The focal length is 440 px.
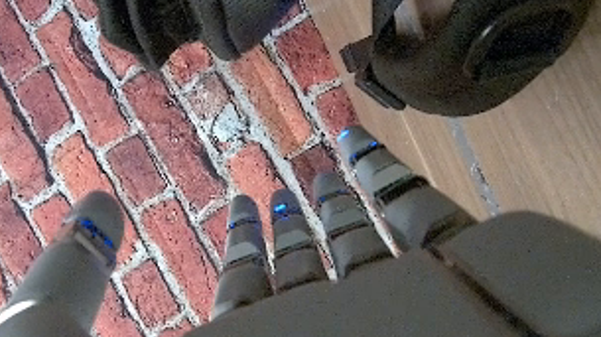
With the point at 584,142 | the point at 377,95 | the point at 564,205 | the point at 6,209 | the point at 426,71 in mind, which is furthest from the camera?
the point at 6,209

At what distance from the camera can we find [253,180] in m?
0.584

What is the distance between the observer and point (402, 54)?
0.666 feet

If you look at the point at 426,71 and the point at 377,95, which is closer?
the point at 426,71

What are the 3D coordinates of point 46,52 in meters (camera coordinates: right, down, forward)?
(-0.358, -0.150, 0.571)

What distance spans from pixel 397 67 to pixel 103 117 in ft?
1.586

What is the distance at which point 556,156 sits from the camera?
22.9 cm

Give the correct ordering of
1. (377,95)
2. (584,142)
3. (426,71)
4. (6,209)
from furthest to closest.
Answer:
(6,209) > (377,95) > (584,142) > (426,71)

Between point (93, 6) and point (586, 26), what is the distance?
575mm

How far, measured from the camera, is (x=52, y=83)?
22.48 inches

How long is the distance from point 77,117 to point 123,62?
0.096 metres

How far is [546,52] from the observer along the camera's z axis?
0.540 ft

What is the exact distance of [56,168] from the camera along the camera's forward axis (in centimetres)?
57.2

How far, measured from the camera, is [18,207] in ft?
1.871

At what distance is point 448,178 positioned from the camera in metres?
0.378

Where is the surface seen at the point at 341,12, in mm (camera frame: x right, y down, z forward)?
(38, -144, 456)

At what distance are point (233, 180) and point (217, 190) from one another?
0.025 metres

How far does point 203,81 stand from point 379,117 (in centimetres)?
24.0

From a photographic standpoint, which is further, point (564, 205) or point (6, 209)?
point (6, 209)

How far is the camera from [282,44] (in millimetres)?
589

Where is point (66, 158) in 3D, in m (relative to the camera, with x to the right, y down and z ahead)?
(-0.330, -0.013, 0.573)

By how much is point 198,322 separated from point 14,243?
0.926ft
